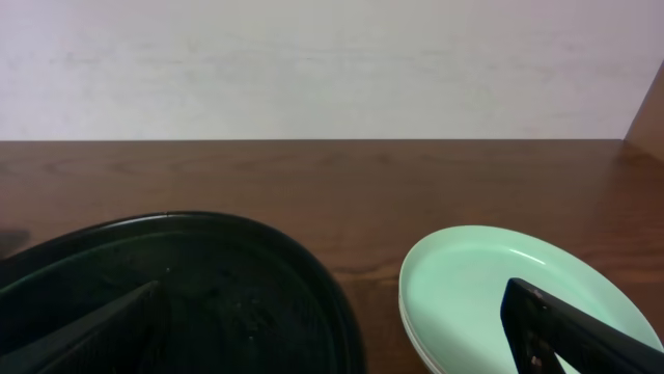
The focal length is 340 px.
(1) Tell me the sideways offset of the top plate @ (462,263) relative to the end effector. Use cm. Number only. Use signs: + is left.
Solution: -12
(2) What is the depth gap between the gripper fingertips and the top plate @ (462,263), along the approach direction only (cm)? Number only.
Solution: 18
